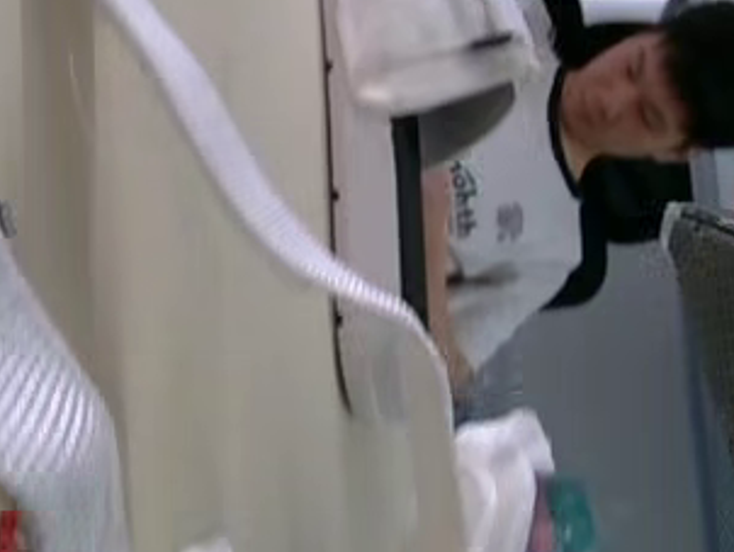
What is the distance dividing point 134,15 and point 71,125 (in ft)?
0.065

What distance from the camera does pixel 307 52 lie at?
332 mm

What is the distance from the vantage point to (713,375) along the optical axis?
0.330ft

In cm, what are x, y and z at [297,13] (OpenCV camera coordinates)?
(-2.3, -8.8, 31.6)

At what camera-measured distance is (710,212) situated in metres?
0.101

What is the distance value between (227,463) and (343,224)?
16.8 centimetres

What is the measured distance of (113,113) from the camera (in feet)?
0.481

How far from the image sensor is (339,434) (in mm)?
353

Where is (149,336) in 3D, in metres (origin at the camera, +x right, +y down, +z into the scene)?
(-0.037, 0.010, 0.160)

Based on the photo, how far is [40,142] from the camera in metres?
0.123

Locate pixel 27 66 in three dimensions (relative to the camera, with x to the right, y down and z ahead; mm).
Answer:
(-45, -27, 120)

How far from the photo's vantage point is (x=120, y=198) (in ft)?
0.491

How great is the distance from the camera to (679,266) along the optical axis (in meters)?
0.107

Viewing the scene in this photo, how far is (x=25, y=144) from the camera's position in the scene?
0.119m
